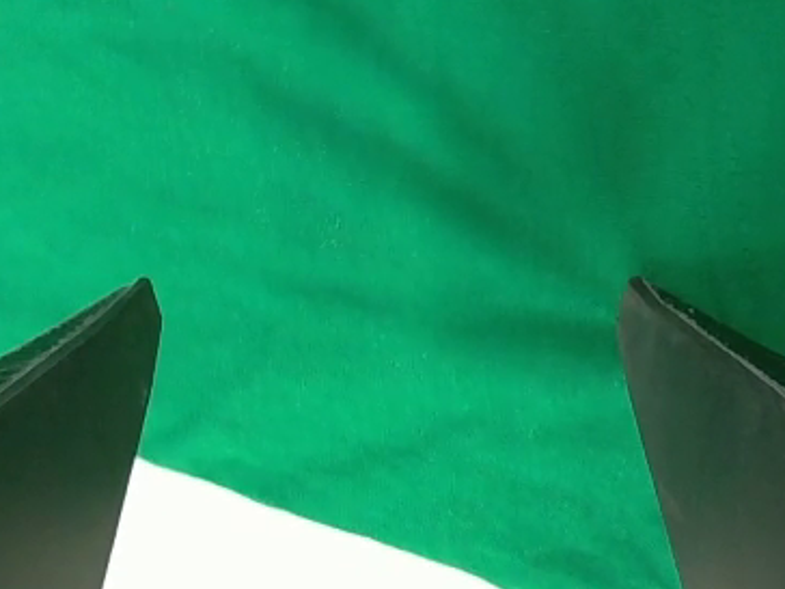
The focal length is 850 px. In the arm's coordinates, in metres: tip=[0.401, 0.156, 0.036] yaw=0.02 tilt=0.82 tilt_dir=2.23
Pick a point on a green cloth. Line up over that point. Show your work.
Green cloth: pixel (382, 9)
Spot straight below the gripper: (452, 270)
Error right in the image ≈ -0.017 m
Error up in the image ≈ 0.050 m
Image right, in the arm's axes = (cos(yaw), sin(yaw)) = (cos(0.02), sin(0.02)) = (1.000, 0.020)
Image up, in the arm's axes = (-sin(yaw), cos(yaw)) = (-0.020, 1.000)
Move = error right × image right + error up × image up = -0.017 × (1.000, 0.020) + 0.050 × (-0.020, 1.000) = (-0.018, 0.050) m
Goal = tip + move = (0.401, 0.156) + (-0.018, 0.050) = (0.383, 0.206) m
Distance to move = √((-0.018)² + 0.050²) = 0.053 m
Lined up before moving (within 0.02 m)? 0.053 ≥ 0.02, so no
